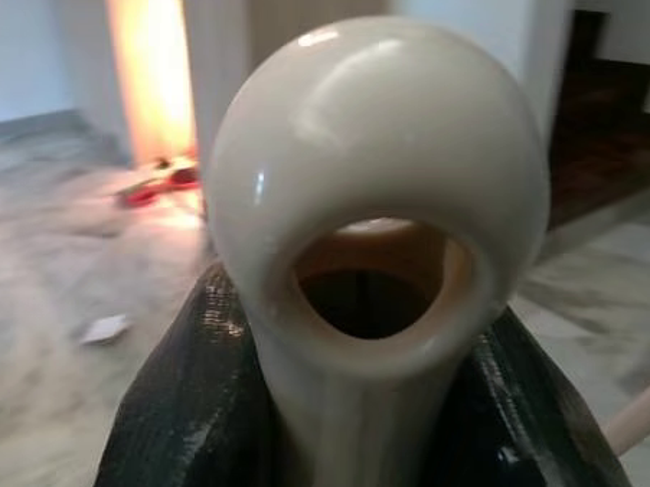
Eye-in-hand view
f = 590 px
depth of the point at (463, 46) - 62 mm
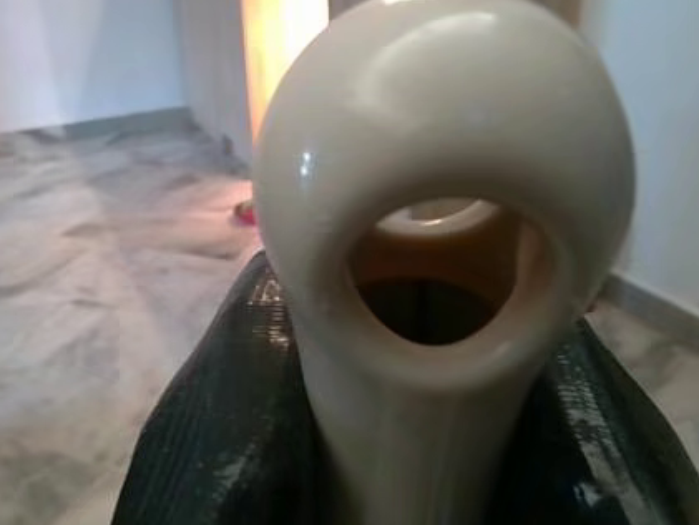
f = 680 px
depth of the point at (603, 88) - 61 mm
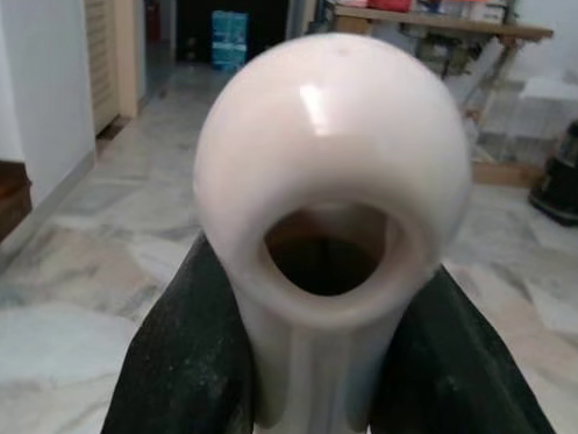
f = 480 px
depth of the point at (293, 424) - 76 mm
